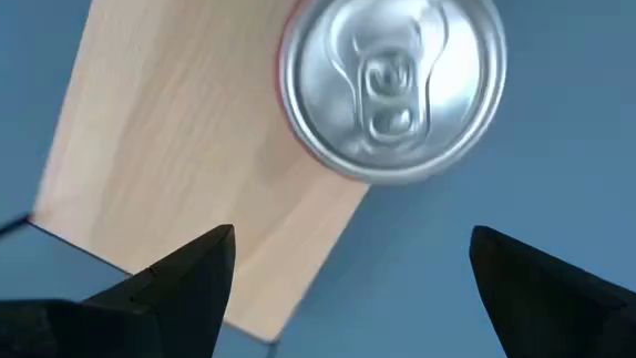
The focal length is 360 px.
What's the depth of point <479, 314> in this frame in cm? Return JSON. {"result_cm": 28.9}
How far from the camera would you say point <383, 288> is in cm? Return JSON. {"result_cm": 29.2}
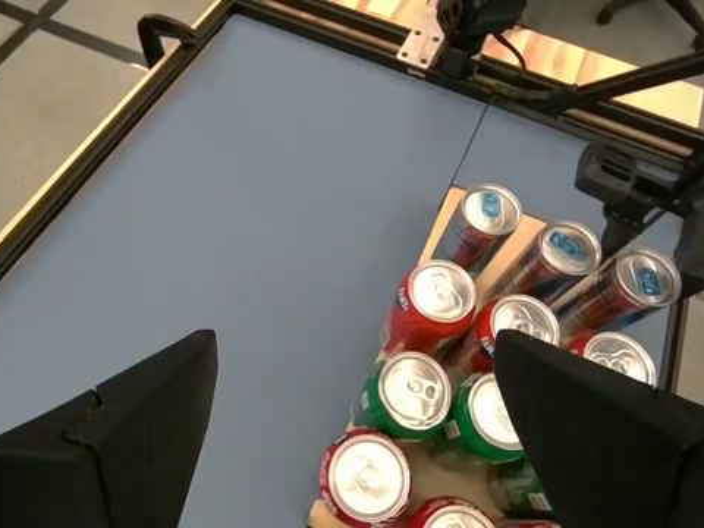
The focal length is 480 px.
What's the depth of point <575, 386> in this frame in cm? Return JSON. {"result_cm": 8.1}
How far from the camera would you say point <368, 33> is in cm? Return JSON. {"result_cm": 76.1}
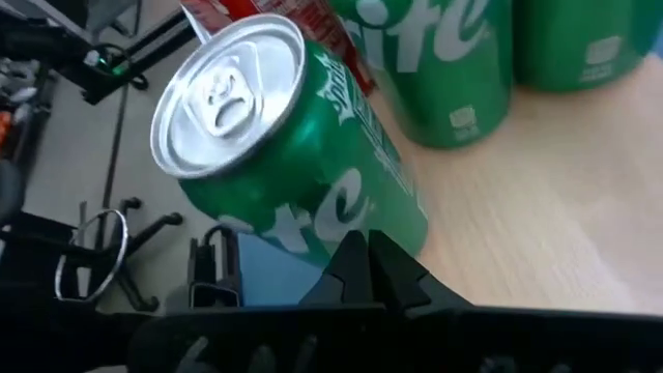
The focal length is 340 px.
What's the depth of point <315, 205> in this frame in cm? Return JSON. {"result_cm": 10.4}
How far from the camera would you say point <85, 110> is in cm? Return JSON. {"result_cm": 256.0}
